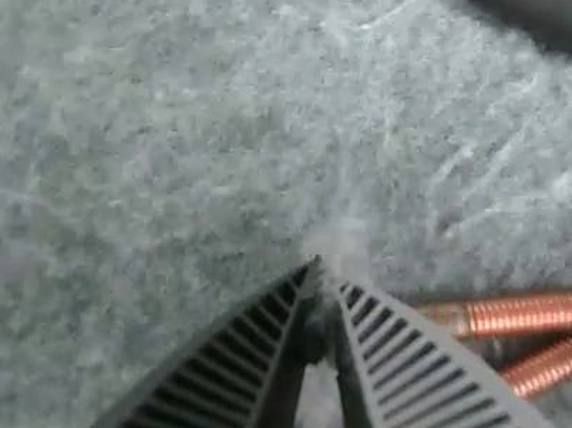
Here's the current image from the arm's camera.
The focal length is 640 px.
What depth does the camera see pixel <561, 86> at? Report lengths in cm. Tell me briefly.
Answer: Pixel <561, 86> sits about 14.8 centimetres away.
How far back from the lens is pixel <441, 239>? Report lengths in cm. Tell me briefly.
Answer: About 14.8 centimetres from the camera.
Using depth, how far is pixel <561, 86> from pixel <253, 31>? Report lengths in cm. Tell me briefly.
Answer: They're about 7.8 centimetres apart.
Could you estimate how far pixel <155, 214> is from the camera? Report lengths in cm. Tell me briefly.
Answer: I'd say 16.2 centimetres.
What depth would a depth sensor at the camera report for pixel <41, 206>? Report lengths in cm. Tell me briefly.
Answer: I'd estimate 16.8 centimetres.
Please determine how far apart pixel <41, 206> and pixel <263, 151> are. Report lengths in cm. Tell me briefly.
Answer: 5.7 centimetres
